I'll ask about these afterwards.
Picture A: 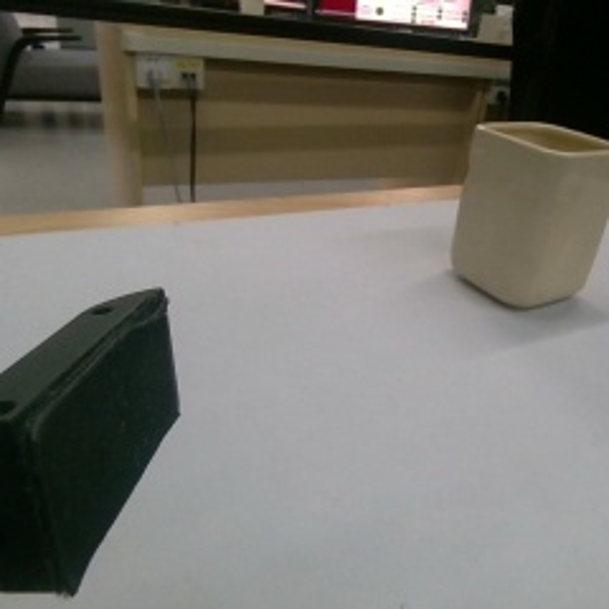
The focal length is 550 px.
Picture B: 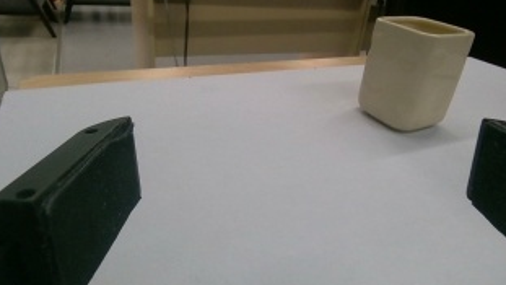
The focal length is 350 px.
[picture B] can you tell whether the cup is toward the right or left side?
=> right
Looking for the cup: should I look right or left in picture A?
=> right
